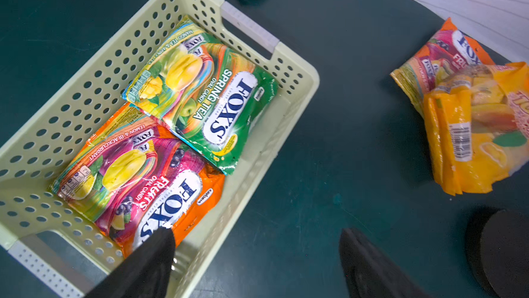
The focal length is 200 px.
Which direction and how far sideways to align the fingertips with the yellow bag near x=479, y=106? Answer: Right: 31.3 centimeters.
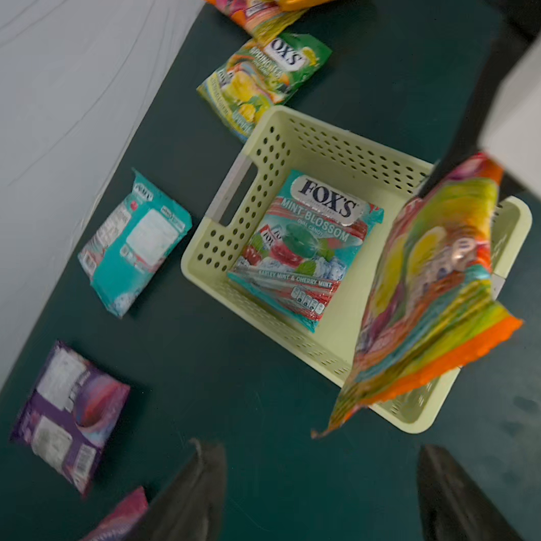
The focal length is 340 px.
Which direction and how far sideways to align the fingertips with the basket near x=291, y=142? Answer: Left: 3.7 centimeters.
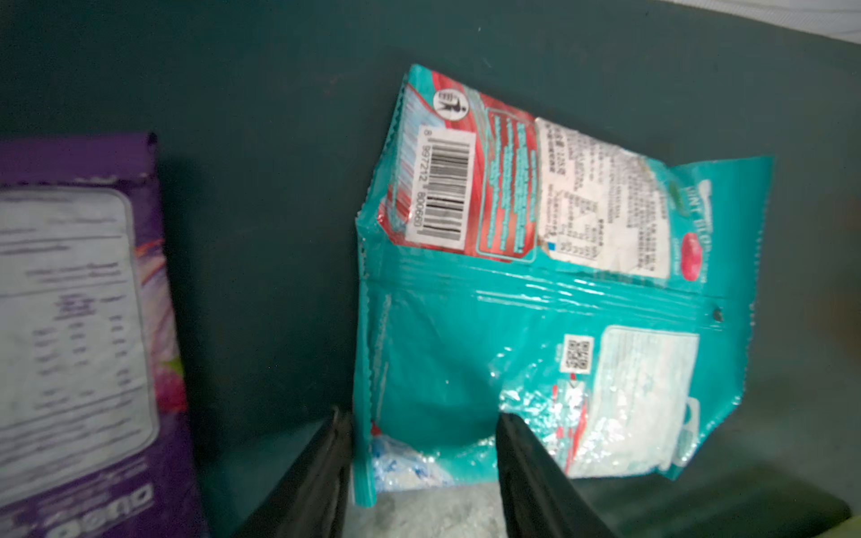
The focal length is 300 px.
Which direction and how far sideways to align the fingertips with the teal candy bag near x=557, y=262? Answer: Right: 4.1 centimeters.
